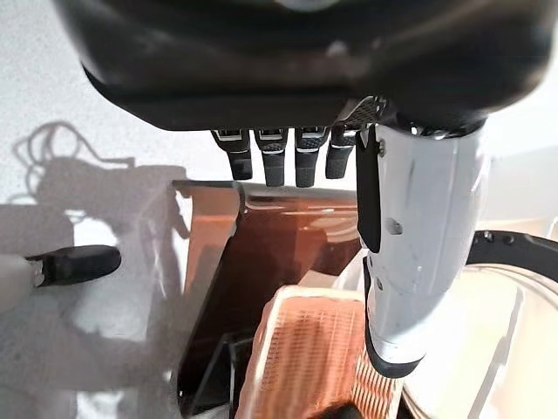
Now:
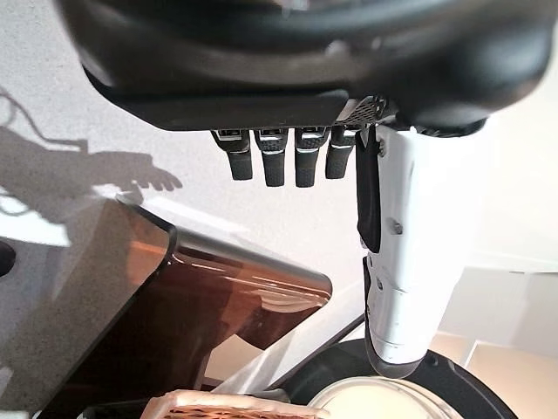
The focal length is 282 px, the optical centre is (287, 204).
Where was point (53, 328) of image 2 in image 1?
[169, 299]
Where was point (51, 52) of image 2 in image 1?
[70, 73]
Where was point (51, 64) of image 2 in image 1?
[75, 83]
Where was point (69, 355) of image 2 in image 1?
[188, 317]
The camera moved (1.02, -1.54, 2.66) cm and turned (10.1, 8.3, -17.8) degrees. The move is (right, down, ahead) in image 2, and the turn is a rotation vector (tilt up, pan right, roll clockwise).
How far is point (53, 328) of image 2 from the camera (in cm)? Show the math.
In image 1: (169, 299)
Lens distortion: small
Corrected for the turn = (169, 299) rotated by (-10.1, -8.3, 17.8) degrees = (71, 313)
Disparity in x = 71 − 53 = 18 px
Pixels from centre = 71 − 287 = -216 px
Depth = (focal length × move right − pixels from centre × move ahead) ÷ disparity = (282 × 1.02 − (-216) × 2.66) ÷ 18 = (287.64 − (-574.56)) ÷ 18 = 862.2 ÷ 18 = 47.9 cm
